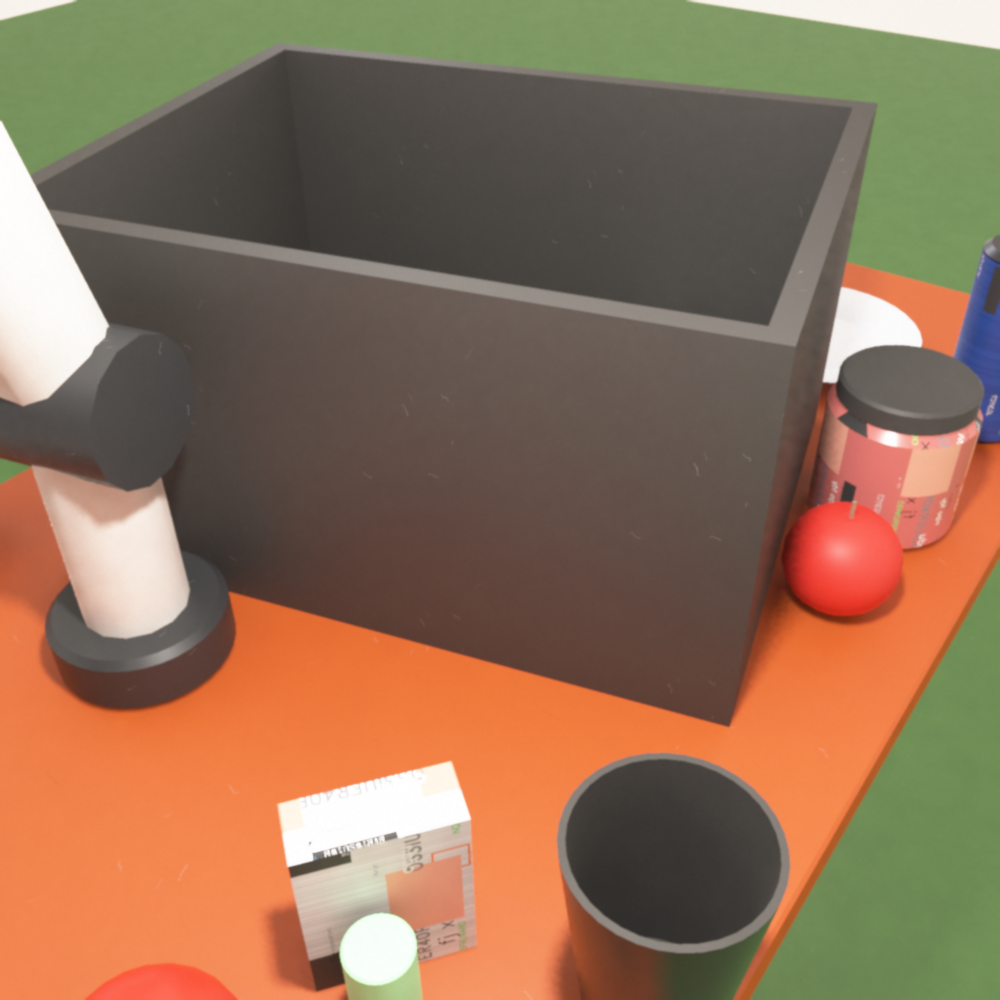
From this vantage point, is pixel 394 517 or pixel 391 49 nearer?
pixel 394 517

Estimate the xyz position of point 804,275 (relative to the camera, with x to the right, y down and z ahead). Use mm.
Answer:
(129, -95, 464)

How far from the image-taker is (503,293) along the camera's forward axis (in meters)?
0.455

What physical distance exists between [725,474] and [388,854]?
20.6 cm

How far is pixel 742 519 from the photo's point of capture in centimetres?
47.4

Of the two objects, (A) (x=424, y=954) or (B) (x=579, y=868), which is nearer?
(B) (x=579, y=868)

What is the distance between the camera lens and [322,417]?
1.735ft

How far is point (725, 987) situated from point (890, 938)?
1136 millimetres

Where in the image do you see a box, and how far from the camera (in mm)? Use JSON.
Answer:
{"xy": [382, 864], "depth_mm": 407}

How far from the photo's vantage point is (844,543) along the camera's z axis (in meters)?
0.579

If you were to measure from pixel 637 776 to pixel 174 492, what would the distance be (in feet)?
1.050

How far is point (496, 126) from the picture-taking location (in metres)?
0.718

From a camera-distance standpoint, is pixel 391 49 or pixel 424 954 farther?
pixel 391 49

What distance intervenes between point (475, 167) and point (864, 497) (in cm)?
33.7

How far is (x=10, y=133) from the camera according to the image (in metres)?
3.729

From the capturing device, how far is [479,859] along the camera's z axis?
0.494 meters

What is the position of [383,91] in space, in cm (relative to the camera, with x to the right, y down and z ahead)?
(-7.8, -27.4, 73.3)

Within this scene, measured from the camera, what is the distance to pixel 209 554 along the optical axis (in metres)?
0.624
